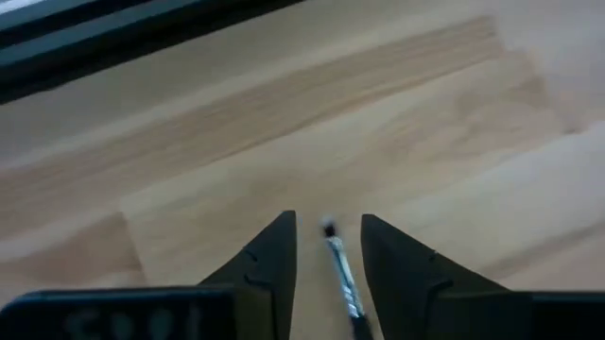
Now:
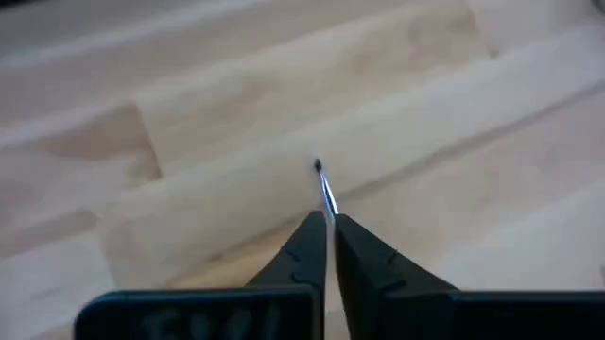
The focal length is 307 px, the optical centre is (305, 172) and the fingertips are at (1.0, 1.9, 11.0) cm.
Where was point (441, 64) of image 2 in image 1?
[504, 146]
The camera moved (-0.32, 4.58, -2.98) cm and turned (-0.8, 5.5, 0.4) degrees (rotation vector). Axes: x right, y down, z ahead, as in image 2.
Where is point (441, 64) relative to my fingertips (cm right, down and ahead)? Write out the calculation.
In image 1: (504, 146)
Lens distortion: small
Corrected for the turn = (504, 146) rotated by (0.8, -5.5, -0.4) degrees = (465, 142)
Shift in y = 142 − 64 = 78 px
Pixels from centre = 142 − 172 = -30 px
Depth = (focal length × move down − pixels from centre × move ahead) / shift = (307 × 4.58 − (-30) × (-2.98)) / 78 = (1406.06 − 89.4) / 78 = 1316.66 / 78 = 16.9 cm
Right of the camera = (x − centre x) × depth / focal length = (441 − 305) × 16.9 / 307 = 7.5 cm
Down from the camera = (y − centre y) × depth / focal length = (64 − 172) × 16.9 / 307 = -5.9 cm
From the fingertips = (right, down, depth) − fingertips = (7.5, -5.9, 16.9) − (1.0, 1.9, 11.0) = (6.5, -7.8, 5.9) cm
Between the fingers? no
